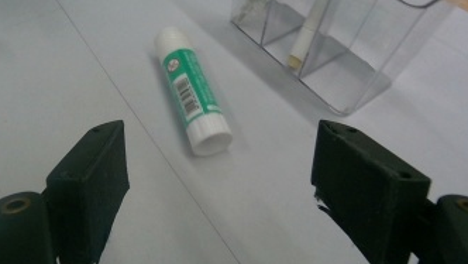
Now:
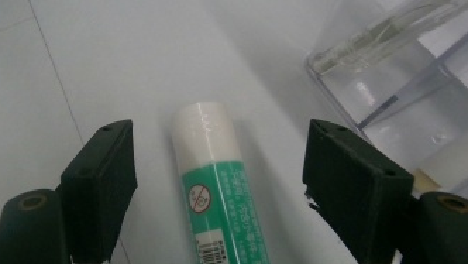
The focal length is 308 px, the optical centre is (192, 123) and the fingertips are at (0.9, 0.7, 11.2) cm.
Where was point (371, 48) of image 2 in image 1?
out of view
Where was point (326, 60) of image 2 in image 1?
[239, 15]
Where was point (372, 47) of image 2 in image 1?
out of view
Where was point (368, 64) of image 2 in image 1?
[257, 9]
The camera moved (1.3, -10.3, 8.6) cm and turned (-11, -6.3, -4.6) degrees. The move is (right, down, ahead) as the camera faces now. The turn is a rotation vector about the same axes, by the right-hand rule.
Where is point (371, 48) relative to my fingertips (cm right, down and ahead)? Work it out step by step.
In image 1: out of view, so can't triangulate
Depth by eye ≈ 11.9 cm
Right of the camera = (x - centre x) × depth / focal length = (371 - 192) × 11.9 / 308 = 6.9 cm
Down from the camera = (y - centre y) × depth / focal length = (48 - 123) × 11.9 / 308 = -2.9 cm
Offset = (right, down, depth) - fingertips = (6.9, -2.9, 11.9) - (0.9, 0.7, 11.2) = (6.0, -3.6, 0.7) cm
Would closing now pinch that exact spot? no
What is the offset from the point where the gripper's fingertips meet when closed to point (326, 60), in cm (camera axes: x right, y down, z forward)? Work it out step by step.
In image 1: (239, 15)
Lens distortion: small
Without the rotation = (239, 15) rotated by (11, 6.3, 4.6) degrees = (293, -55)
Parallax in y = -55 - 60 = -115 px
Pixels from centre = -55 - 123 = -178 px
Depth = (focal length × move down - pixels from centre × move ahead) / parallax = (308 × (-10.3) - (-178) × 8.6) / (-115) = (-3172.4 - (-1530.8)) / (-115) = -1641.6 / (-115) = 14.3 cm
Right of the camera = (x - centre x) × depth / focal length = (326 - 192) × 14.3 / 308 = 6.2 cm
Down from the camera = (y - centre y) × depth / focal length = (60 - 123) × 14.3 / 308 = -2.9 cm
Offset = (right, down, depth) - fingertips = (6.2, -2.9, 14.3) - (0.9, 0.7, 11.2) = (5.3, -3.6, 3.1) cm
Would closing now pinch that exact spot? no
